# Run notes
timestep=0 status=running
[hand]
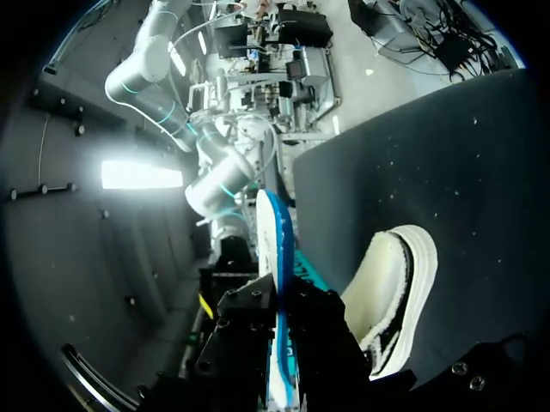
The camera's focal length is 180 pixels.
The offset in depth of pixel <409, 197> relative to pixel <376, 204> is -7 cm.
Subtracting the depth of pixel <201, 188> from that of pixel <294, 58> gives 104 cm.
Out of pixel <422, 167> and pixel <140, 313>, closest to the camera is pixel <422, 167>.
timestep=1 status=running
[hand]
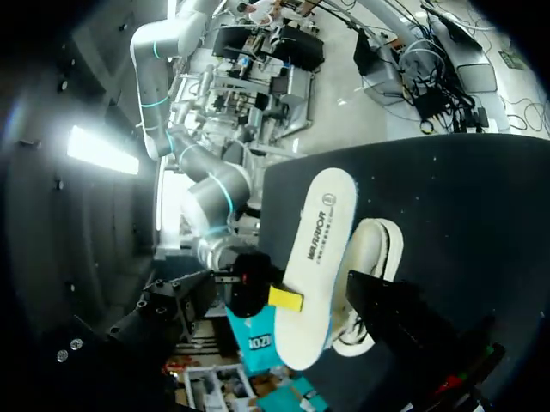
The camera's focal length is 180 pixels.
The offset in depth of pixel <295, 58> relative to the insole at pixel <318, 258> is 132 cm.
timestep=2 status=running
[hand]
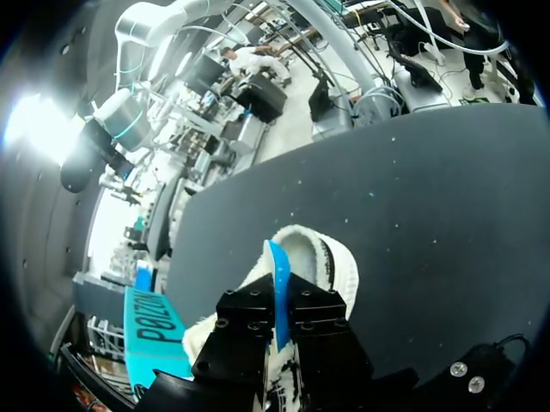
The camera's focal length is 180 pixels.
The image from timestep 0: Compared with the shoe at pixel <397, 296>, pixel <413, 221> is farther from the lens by 4 cm.
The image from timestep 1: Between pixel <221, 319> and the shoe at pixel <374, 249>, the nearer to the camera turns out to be the shoe at pixel <374, 249>.
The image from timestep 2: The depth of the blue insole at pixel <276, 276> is 10 cm.
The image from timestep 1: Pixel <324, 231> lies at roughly 18 cm from the camera.
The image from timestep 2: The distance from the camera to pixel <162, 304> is 40 cm.
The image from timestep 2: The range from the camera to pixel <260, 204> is 28 cm.
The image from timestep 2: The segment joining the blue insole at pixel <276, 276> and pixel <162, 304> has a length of 51 cm.
